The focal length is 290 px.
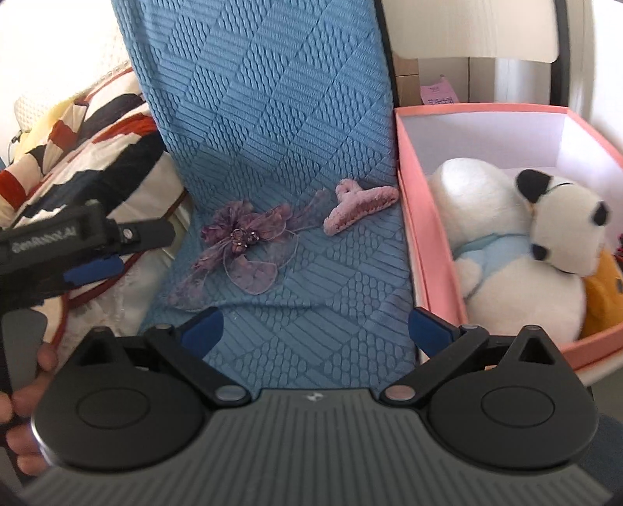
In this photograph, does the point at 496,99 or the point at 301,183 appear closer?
the point at 301,183

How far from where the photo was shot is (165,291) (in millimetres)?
381

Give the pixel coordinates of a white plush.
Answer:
(506, 249)

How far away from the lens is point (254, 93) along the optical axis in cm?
33.1

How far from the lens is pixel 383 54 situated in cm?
27.7

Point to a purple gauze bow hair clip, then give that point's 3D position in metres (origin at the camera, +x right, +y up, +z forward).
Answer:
(241, 245), at (-0.102, 0.007, 0.373)

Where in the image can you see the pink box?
[428,241]

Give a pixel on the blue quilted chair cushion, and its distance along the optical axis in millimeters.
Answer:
[311,311], 310 millimeters

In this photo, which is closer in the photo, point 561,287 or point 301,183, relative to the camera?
point 561,287

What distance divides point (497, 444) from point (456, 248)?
19.7cm

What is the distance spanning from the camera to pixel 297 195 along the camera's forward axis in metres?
0.42

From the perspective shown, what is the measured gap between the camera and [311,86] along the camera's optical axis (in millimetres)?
317

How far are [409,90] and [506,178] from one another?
0.61 meters

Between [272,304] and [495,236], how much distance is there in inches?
9.56

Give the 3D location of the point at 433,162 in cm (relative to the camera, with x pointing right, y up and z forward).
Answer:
(16.7, 12.7, 38.1)

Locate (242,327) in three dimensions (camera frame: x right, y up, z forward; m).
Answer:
(-0.089, -0.090, 0.321)

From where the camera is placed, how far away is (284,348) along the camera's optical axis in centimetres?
29.3

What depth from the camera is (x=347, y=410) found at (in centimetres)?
5.2

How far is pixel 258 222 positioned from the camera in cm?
37.9

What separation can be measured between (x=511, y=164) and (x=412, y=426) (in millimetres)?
455

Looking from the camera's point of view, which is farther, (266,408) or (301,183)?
(301,183)

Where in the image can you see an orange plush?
(603, 295)
